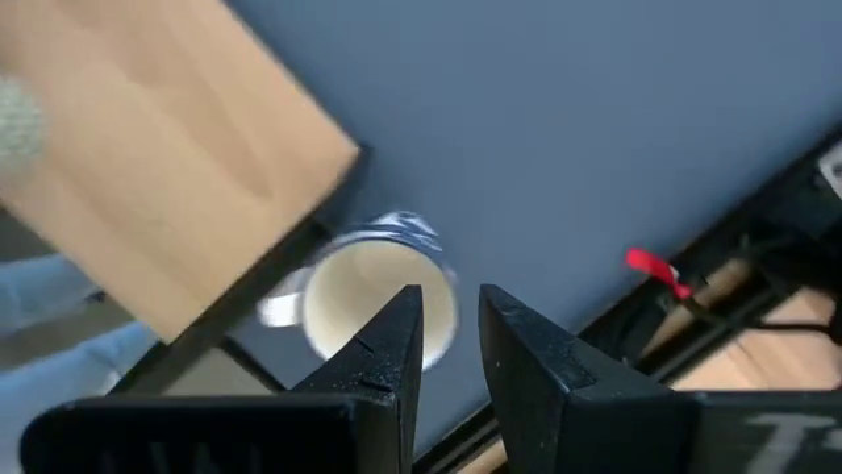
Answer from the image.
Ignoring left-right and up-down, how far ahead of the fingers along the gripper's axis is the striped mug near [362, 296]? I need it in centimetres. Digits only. 11.4
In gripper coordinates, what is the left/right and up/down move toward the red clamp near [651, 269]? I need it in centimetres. 16.4 to the right, 8.0 down
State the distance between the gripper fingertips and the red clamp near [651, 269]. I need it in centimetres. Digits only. 26.9
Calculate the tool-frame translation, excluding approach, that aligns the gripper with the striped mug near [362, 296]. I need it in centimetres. 4.2 to the left, 5.8 down
